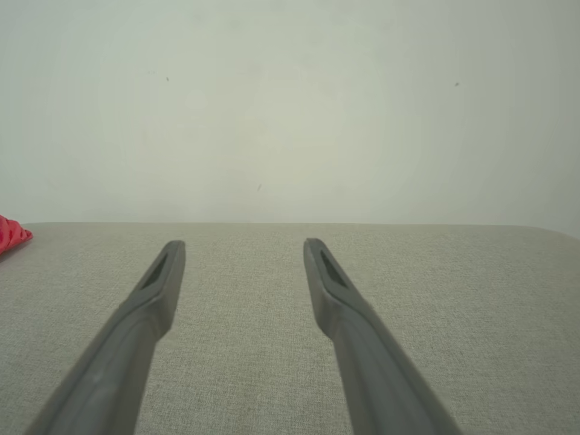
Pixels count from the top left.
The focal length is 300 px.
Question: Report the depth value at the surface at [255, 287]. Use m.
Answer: Its depth is about 0.305 m.

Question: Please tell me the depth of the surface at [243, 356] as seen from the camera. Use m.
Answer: Roughly 0.229 m from the viewpoint.

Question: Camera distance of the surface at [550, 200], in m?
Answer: The surface at [550, 200] sits about 0.618 m away.

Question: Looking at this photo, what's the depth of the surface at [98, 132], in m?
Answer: Depth: 0.663 m.

